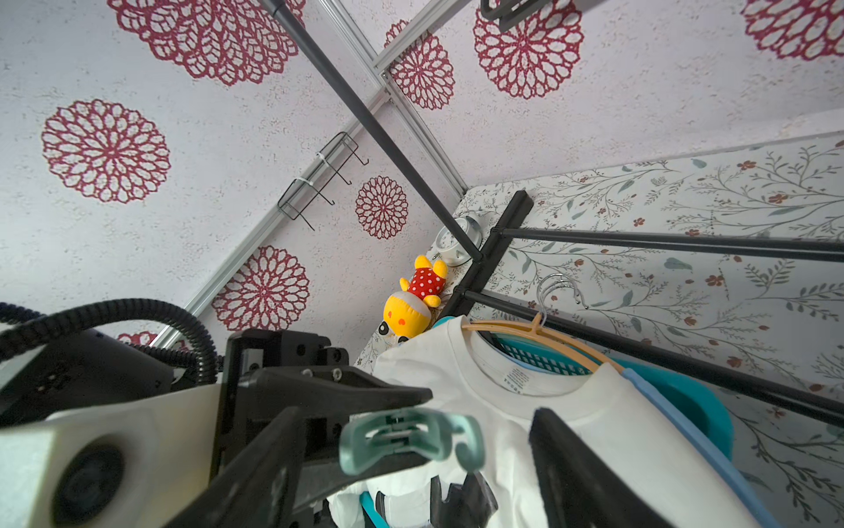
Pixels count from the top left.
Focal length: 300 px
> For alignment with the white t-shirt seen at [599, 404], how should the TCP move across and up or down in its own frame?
0.155 meters to the right, 0.131 meters down.
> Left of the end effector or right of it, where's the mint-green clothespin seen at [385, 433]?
Left.
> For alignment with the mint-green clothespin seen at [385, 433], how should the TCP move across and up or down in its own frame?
0.015 meters to the left, 0.027 meters down.
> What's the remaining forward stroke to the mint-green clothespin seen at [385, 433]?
About 0.017 meters.
